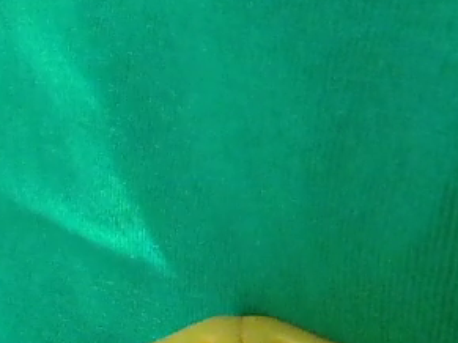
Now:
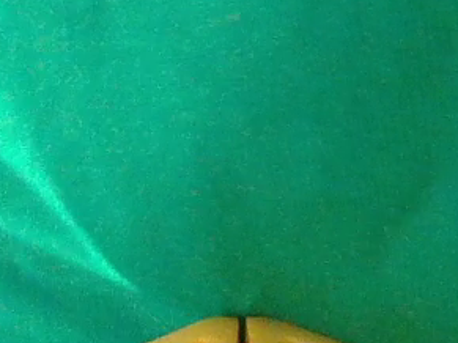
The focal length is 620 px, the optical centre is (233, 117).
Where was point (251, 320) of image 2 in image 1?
on the gripper
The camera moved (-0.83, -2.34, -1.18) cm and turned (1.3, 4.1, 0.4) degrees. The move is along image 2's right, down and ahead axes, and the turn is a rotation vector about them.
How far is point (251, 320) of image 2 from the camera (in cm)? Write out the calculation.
In image 1: it moves with the camera, so can't triangulate
Estimated depth ≈ 8.6 cm
